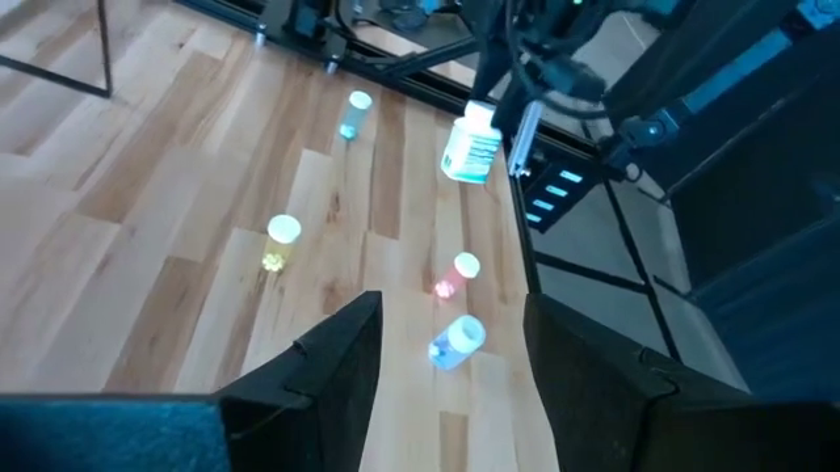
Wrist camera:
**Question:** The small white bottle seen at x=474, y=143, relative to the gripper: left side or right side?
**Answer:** right

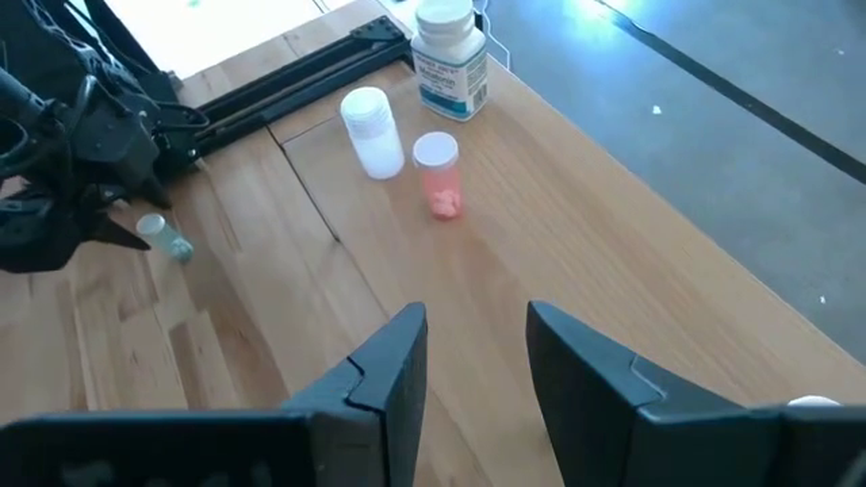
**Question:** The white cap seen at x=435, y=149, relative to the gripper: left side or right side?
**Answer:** left

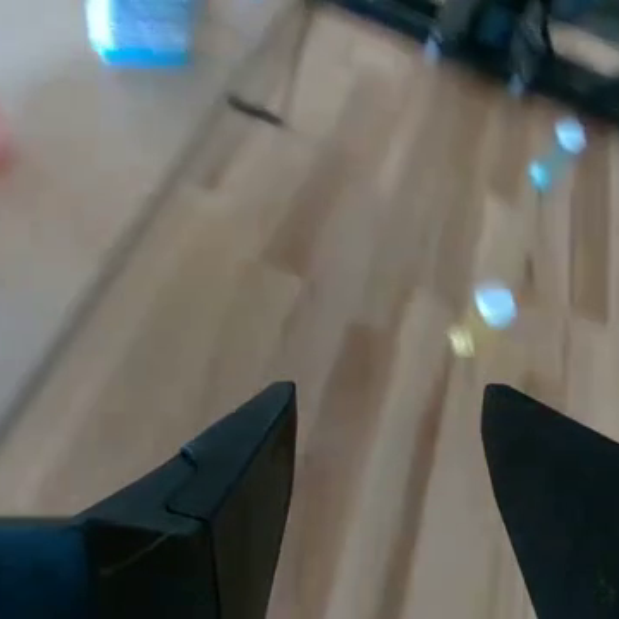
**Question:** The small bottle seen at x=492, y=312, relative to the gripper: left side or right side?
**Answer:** right

